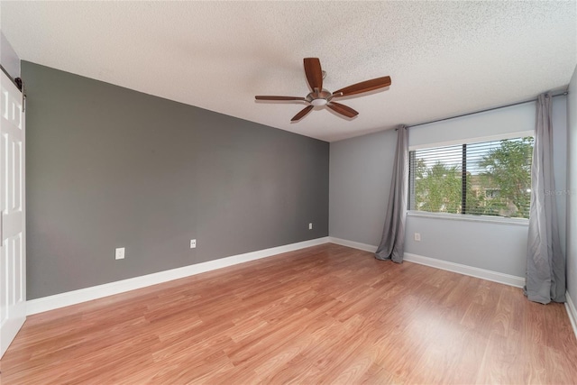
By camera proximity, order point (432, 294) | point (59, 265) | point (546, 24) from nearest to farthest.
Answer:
point (546, 24), point (59, 265), point (432, 294)

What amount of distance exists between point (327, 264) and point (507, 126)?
123 inches

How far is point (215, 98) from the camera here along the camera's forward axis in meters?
2.78

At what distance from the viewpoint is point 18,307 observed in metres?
1.79

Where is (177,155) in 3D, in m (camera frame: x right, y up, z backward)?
(-1.50, 0.50, -2.89)

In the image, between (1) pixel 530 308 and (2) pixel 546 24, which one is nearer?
(2) pixel 546 24

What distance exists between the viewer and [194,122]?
119 inches

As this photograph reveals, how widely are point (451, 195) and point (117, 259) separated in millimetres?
4700

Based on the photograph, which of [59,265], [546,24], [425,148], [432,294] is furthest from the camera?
[425,148]

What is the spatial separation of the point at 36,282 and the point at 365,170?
4.77m

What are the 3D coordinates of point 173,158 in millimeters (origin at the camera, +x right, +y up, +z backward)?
(-1537, 458, -2857)

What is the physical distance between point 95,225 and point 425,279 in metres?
4.13

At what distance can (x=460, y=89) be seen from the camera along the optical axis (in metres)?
2.44

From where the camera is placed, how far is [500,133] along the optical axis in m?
2.88

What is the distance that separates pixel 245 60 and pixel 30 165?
226 cm

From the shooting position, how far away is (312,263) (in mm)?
3521

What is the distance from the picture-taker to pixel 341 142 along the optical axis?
4805 millimetres

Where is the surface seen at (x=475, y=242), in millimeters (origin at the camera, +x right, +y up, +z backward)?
(2687, -712, -3070)

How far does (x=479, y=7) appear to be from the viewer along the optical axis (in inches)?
54.7

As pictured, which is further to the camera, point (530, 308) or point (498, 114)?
point (498, 114)

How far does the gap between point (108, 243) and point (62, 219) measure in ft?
1.54

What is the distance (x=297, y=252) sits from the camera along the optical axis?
420cm

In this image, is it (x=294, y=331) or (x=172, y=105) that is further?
(x=172, y=105)
